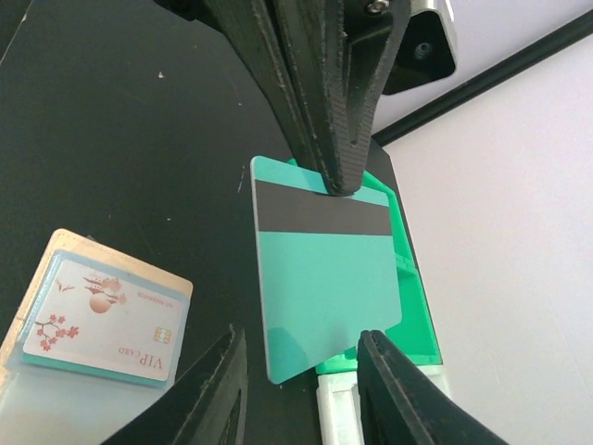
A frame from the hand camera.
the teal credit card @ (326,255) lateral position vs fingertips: right by 0.3 in
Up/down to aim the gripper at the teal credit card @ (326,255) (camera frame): up
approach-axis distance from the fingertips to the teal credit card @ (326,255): 0.9 in
